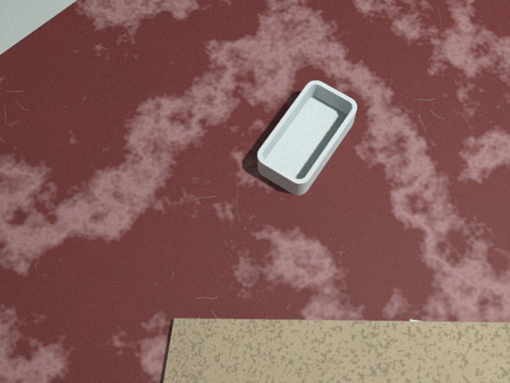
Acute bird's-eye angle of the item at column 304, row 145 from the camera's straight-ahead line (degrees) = 35
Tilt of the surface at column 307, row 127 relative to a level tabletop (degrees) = 0
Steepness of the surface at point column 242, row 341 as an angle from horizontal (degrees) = 27
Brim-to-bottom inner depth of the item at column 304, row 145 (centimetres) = 2.0
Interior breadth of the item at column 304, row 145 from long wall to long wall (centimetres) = 4.0
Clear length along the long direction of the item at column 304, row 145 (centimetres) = 8.3
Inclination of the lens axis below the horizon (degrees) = 67
